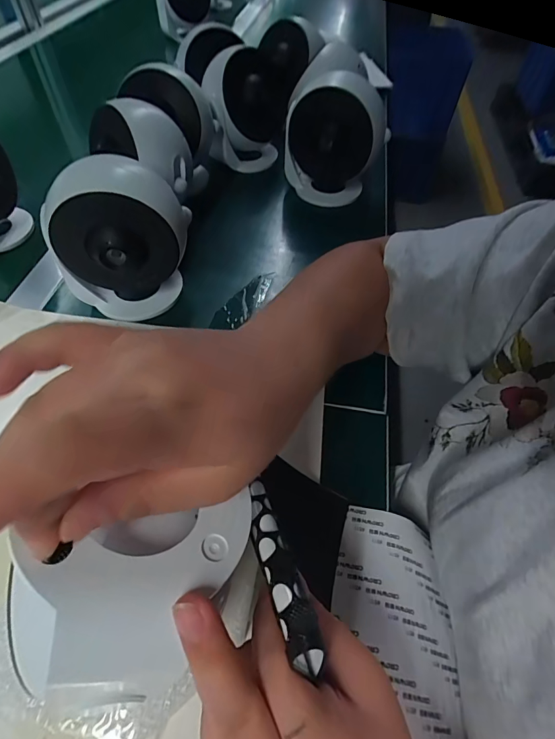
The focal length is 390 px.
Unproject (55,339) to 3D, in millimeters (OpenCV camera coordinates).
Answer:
(-80, -11, 140)

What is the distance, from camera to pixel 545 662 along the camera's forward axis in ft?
0.624

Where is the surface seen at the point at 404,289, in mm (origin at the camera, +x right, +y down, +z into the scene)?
(87, -55, 267)

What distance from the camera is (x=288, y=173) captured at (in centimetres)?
53.2

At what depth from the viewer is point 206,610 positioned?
13.6 centimetres

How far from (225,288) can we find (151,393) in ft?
1.065

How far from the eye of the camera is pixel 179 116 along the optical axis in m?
0.455

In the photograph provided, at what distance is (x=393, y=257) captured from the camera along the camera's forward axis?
0.283m

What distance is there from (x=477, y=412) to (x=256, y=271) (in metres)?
0.272

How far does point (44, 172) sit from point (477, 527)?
1.514m

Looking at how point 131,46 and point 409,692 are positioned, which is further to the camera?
point 131,46

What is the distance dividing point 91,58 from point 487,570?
1.501m

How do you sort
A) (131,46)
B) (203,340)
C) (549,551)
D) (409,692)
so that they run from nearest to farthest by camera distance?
(203,340) < (549,551) < (409,692) < (131,46)

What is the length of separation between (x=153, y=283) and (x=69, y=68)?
48.30 inches

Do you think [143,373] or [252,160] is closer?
[143,373]

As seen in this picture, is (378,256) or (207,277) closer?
(378,256)

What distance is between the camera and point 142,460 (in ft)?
0.375

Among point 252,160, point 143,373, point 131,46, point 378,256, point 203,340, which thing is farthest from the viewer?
point 131,46

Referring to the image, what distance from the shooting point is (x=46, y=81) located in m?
1.048

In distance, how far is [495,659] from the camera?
8.20 inches

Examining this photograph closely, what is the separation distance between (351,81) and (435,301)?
1.147 ft

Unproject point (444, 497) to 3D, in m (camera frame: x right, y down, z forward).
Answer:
(0.122, 0.093, 0.283)

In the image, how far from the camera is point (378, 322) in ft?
0.905
